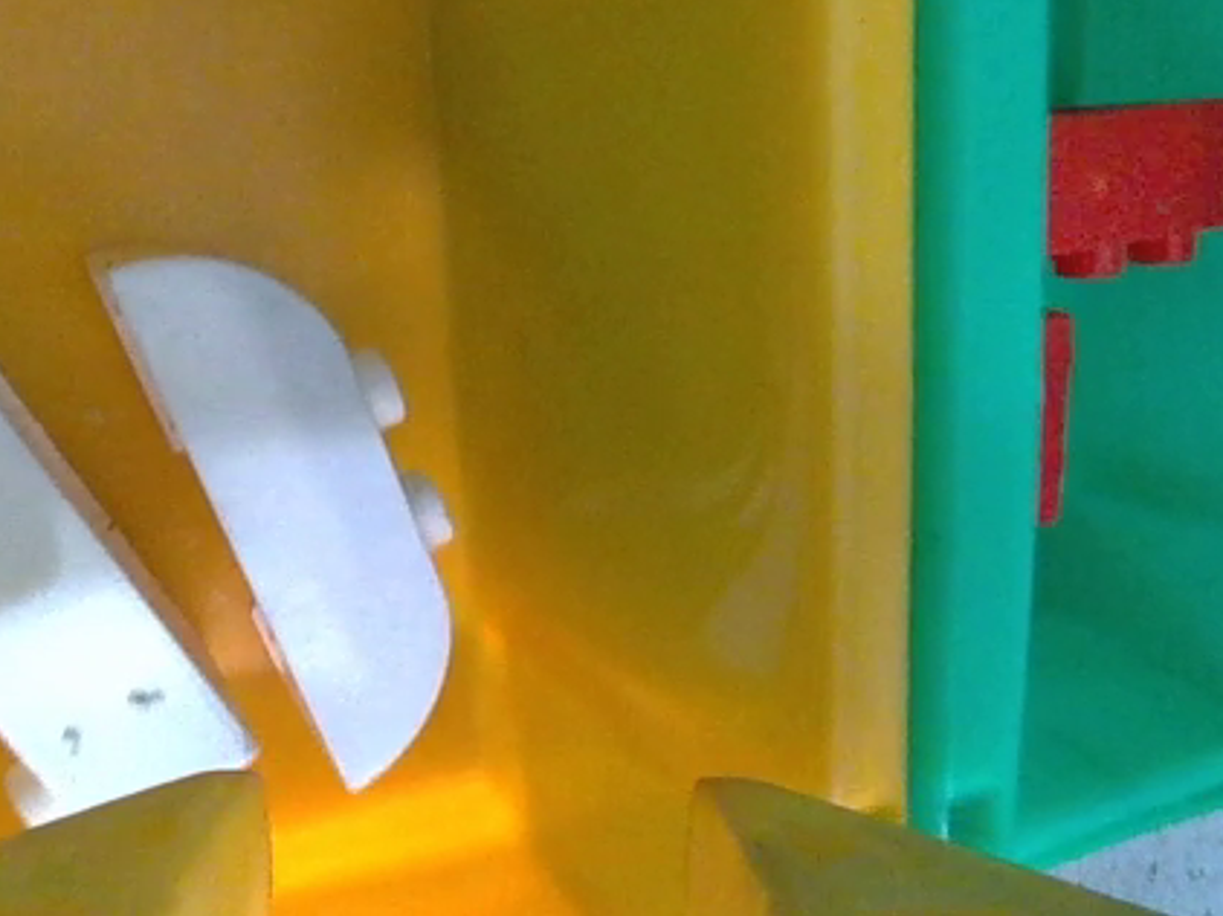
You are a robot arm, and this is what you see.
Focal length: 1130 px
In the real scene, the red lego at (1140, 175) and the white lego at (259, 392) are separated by 128 millimetres, point to point.
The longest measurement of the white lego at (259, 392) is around 56 millimetres.
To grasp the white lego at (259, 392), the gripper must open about 19 millimetres.
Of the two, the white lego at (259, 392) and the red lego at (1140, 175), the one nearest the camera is the white lego.
